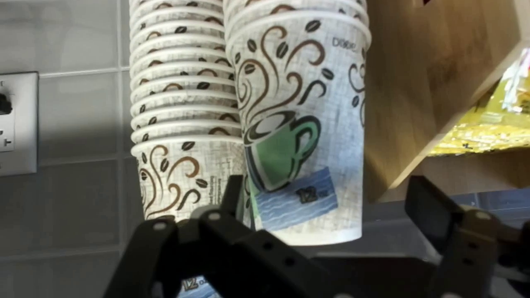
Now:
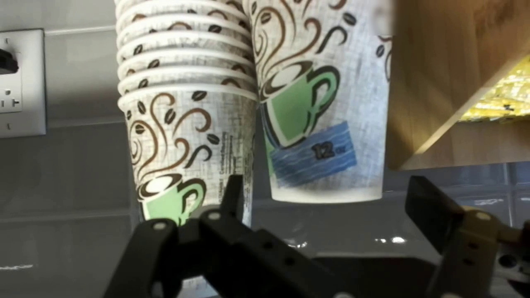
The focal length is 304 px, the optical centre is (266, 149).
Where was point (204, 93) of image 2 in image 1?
[193, 143]
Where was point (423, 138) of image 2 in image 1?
[395, 174]
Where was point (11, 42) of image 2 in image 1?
[6, 84]
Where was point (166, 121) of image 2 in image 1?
[162, 169]
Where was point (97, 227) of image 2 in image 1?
[85, 265]
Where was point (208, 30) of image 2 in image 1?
[197, 87]
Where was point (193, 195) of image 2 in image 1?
hidden
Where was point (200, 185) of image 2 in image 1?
hidden
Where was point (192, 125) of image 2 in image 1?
[182, 172]
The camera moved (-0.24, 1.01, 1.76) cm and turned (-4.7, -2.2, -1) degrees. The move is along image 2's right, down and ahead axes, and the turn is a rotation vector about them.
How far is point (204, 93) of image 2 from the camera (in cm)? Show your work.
Match in image 1: (193, 143)
Lens distortion: small
Corrected for the turn = (193, 143) rotated by (4.7, 2.2, 1) degrees = (205, 117)
Parallax in y = 117 − 93 = 24 px
Pixels from centre = 117 − 149 = -32 px
Depth = (focal length × move down − pixels from centre × move ahead) / parallax = (304 × 1.01 − (-32) × 1.76) / 24 = (307.04 − (-56.32)) / 24 = 363.36 / 24 = 15.1 cm
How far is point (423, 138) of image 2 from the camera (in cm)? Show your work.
Match in image 1: (395, 174)
Lens distortion: small
Corrected for the turn = (395, 174) rotated by (4.7, 2.2, 1) degrees = (408, 152)
Parallax in x = 408 − 423 = -15 px
Pixels from centre = 408 − 266 = 142 px
Depth = (focal length × move right − pixels from centre × move ahead) / parallax = (304 × (-0.24) − 142 × 1.76) / (-15) = (-72.96 − 249.92) / (-15) = -322.88 / (-15) = 21.5 cm
